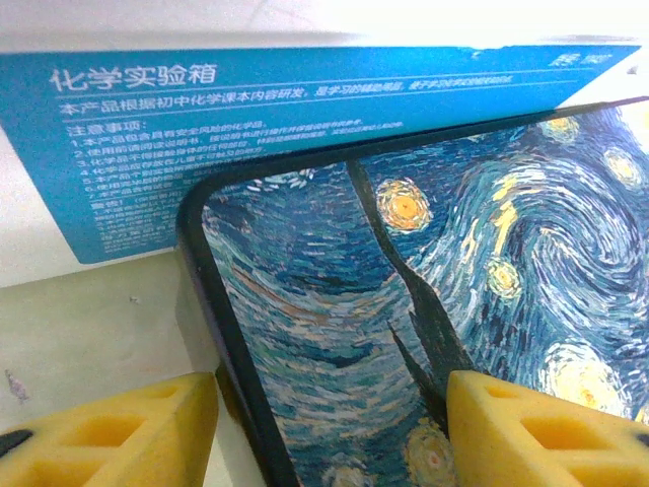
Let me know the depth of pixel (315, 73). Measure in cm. The camera is 8.5 cm from pixel (315, 73).
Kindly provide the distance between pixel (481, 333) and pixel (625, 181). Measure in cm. Around 10.4 cm.
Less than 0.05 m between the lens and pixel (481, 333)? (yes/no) No
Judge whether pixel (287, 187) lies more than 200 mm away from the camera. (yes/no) No
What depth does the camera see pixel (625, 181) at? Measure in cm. Approximately 15.6 cm.
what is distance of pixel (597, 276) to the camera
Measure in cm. Close to 12.9 cm.
